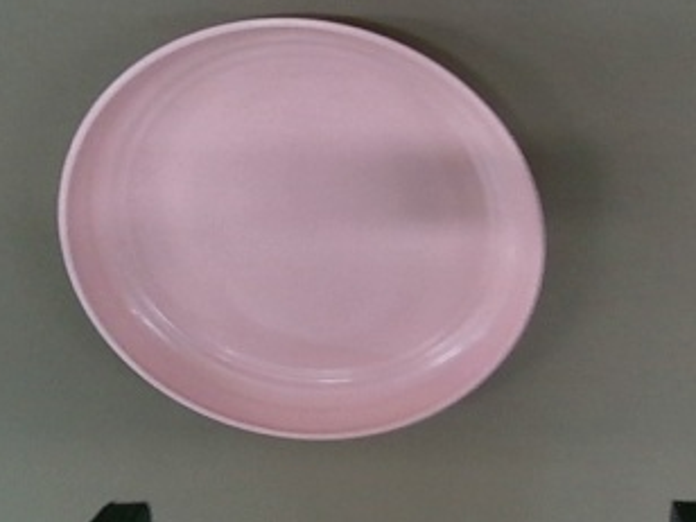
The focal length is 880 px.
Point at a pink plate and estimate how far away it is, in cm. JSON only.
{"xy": [303, 215], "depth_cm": 37.7}
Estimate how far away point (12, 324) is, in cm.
40.2
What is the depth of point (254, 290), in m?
0.393
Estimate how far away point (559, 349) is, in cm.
41.3
